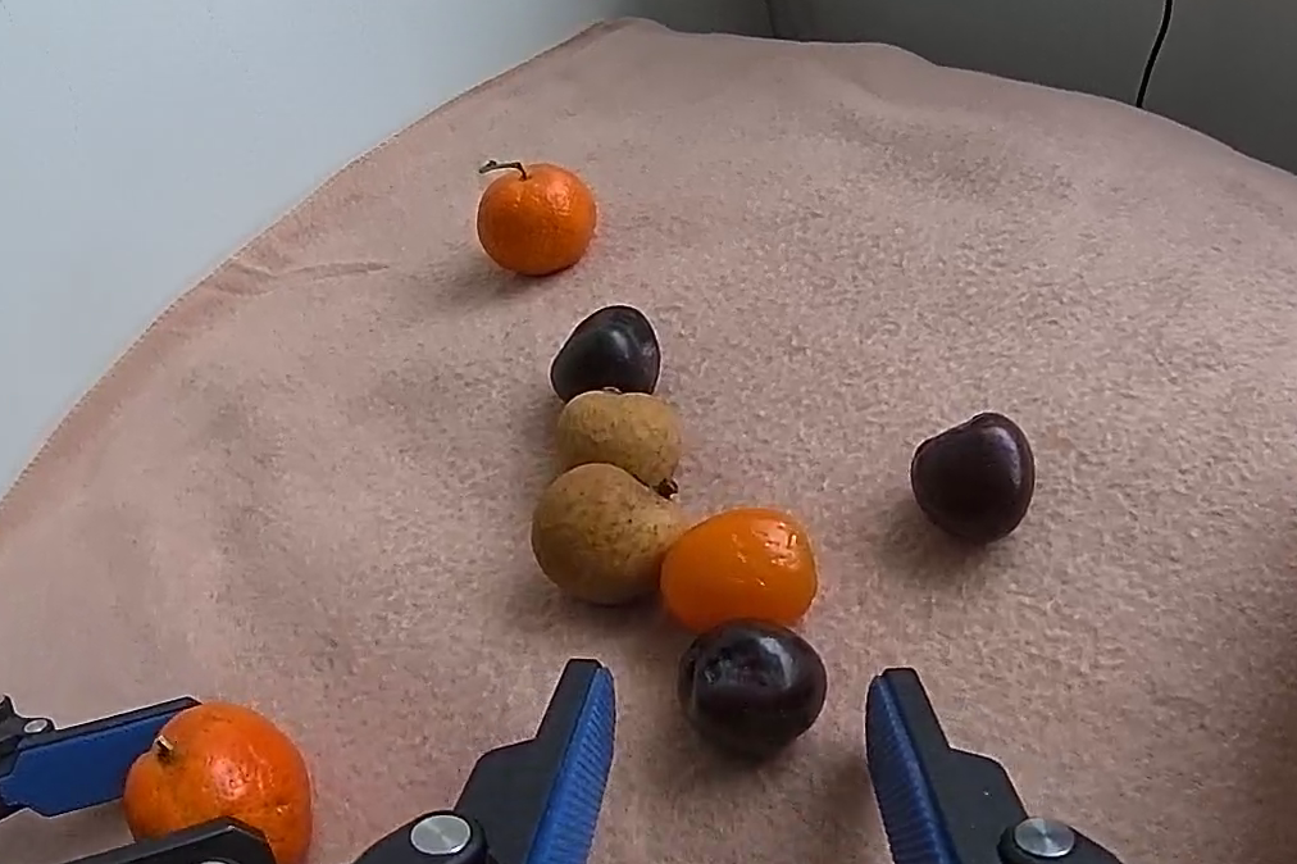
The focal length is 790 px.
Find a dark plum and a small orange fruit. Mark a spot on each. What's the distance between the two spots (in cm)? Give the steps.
Dark plum: pixel (751, 681), depth ≈ 11.8 cm
Small orange fruit: pixel (217, 762), depth ≈ 11.3 cm
Difference in the image plane ≈ 9.7 cm
Depth difference = 11.8 - 11.3 = 0.5 cm
Straight-line distance = sqrt(difference in the image plane^2 + depth difference^2) = sqrt(9.7^2 + 0.5^2) = 9.7 cm
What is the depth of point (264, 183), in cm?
28.0
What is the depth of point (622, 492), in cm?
14.6
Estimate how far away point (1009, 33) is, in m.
0.366
